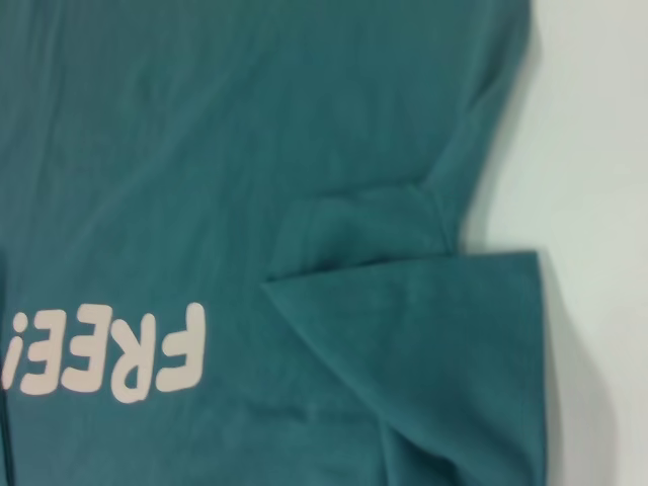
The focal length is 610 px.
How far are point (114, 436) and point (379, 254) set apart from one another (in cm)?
19.0

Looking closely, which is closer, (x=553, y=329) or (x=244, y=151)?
(x=553, y=329)

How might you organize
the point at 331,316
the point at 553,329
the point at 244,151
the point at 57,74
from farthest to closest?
the point at 57,74 > the point at 244,151 > the point at 331,316 > the point at 553,329

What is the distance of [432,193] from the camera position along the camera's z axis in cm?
29.1

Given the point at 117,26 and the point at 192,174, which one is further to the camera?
the point at 117,26

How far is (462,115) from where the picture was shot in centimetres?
29.5

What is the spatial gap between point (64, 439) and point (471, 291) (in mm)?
264

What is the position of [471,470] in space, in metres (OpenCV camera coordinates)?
(0.057, 0.091, 0.250)

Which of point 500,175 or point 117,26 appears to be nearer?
point 500,175

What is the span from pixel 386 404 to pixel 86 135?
0.982 ft

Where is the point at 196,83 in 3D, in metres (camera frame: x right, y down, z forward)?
(-0.085, -0.104, 0.397)

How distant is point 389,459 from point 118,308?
0.660 ft

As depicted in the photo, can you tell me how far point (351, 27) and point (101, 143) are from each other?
19.6 cm

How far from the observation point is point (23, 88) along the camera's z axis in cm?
49.3

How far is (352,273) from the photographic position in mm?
302

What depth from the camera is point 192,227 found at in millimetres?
366

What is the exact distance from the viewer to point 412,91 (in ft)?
1.03

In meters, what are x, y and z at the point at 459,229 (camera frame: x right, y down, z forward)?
(0.059, -0.007, 0.281)

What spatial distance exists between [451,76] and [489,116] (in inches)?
1.29

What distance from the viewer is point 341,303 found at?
0.978 ft

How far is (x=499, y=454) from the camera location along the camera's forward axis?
247 mm

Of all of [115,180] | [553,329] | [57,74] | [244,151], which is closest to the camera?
[553,329]

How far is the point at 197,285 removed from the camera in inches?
13.88
